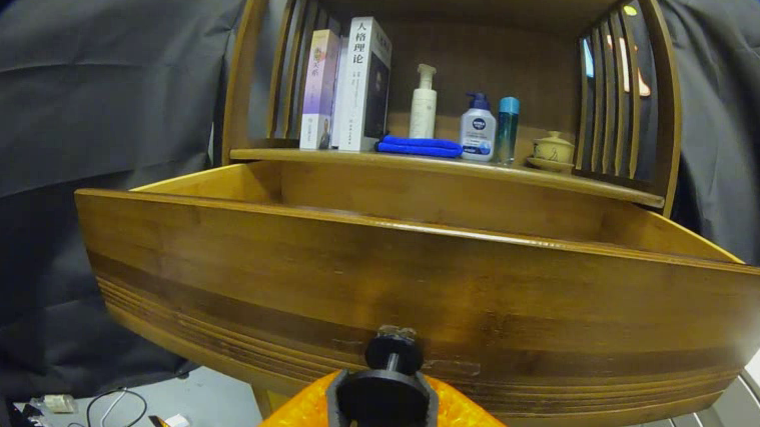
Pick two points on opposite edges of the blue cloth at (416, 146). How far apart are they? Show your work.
Actual span ≈ 13.7 cm
Opposite edges: (378, 144), (463, 150)
Span in pixels = √((463 − 378)² + (150 − 144)²) = 85 px
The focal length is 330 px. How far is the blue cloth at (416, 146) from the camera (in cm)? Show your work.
Distance = focal length × actual span ÷ span in pixels = 330 × 13.7 ÷ 85 = 53.2 cm
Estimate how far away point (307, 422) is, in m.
0.096
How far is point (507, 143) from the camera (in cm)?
53.6
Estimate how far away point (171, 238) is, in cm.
16.2
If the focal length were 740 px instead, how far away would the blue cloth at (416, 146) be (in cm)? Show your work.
Distance = focal length × actual span ÷ span in pixels = 740 × 13.7 ÷ 85 = 119.3 cm
